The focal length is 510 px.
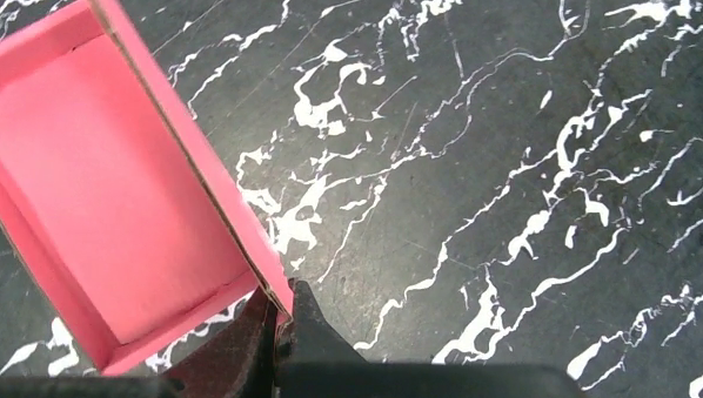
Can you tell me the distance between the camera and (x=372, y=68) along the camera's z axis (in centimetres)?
24.1

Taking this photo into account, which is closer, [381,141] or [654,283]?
[381,141]

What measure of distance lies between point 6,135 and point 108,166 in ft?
0.134

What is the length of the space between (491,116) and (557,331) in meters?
0.111

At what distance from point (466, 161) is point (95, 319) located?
0.180 m

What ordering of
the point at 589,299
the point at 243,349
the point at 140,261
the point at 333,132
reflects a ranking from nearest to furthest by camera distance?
the point at 243,349 → the point at 140,261 → the point at 333,132 → the point at 589,299

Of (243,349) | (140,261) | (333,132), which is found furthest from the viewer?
(333,132)

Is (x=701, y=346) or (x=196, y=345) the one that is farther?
(x=701, y=346)

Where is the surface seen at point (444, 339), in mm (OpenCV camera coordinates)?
(44, 67, 243)

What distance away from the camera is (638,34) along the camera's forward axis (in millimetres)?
278

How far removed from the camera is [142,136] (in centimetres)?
21.0

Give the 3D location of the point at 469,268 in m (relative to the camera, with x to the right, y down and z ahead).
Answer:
(0.056, 0.033, 0.248)

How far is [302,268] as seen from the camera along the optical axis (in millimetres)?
228

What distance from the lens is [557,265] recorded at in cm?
26.0

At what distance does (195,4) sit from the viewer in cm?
22.2

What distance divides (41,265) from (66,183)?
0.114 feet

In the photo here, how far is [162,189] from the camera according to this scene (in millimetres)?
210

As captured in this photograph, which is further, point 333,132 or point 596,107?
point 596,107

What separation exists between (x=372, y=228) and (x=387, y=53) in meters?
0.082

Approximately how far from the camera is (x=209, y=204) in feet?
0.701

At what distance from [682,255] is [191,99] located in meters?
0.260

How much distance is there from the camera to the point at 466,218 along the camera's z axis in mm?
249

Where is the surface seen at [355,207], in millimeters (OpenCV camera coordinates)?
(1, 4, 235)
